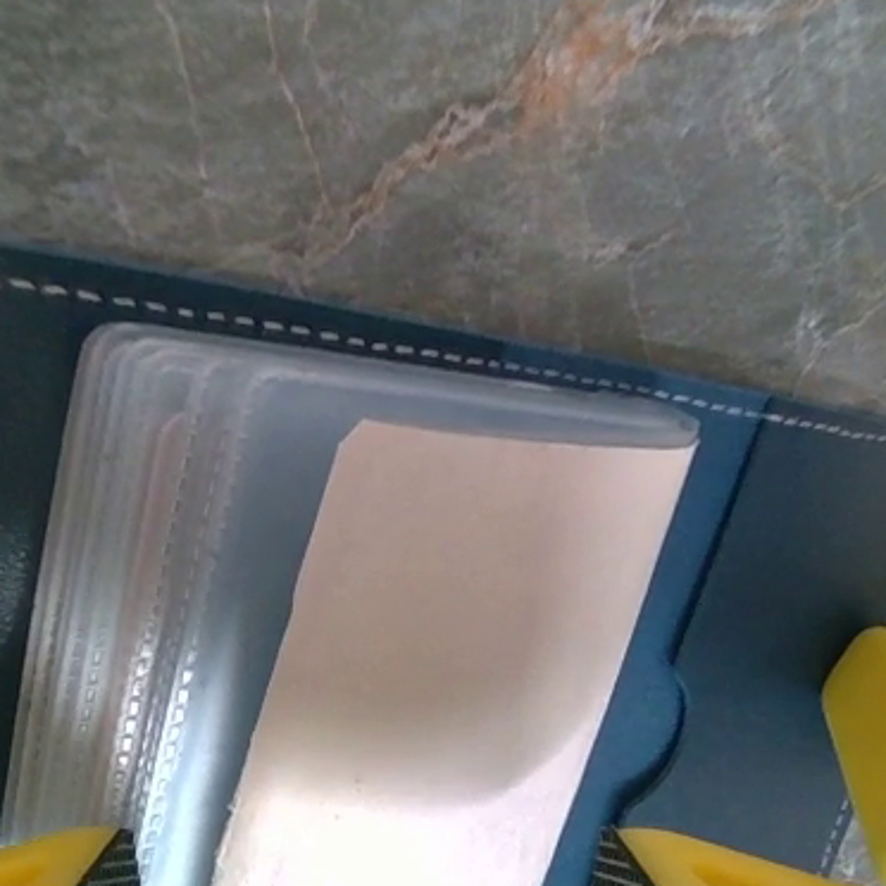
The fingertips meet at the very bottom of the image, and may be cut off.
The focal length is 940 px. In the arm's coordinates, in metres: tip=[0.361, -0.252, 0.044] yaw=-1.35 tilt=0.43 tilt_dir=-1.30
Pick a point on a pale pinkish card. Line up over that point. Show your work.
Pale pinkish card: at (437, 665)
Going straight down, the gripper lands at: (328, 811)
Error right in the image ≈ 0.013 m
Error up in the image ≈ 0.016 m
Image right, in the arm's axes = (cos(yaw), sin(yaw)) = (cos(-1.35), sin(-1.35)) = (0.219, -0.976)
Image up, in the arm's axes = (-sin(yaw), cos(yaw)) = (0.976, 0.219)
Move = error right · image right + error up · image up = 0.013 · (0.219, -0.976) + 0.016 · (0.976, 0.219) = (0.018, -0.009) m
Goal = tip + move = (0.361, -0.252) + (0.018, -0.009) = (0.379, -0.261) m
Distance to move = √(0.018² + (-0.009)²) = 0.02012 m
Lined up before the move (within 0.02 m)? 0.02012 ≥ 0.02, so no
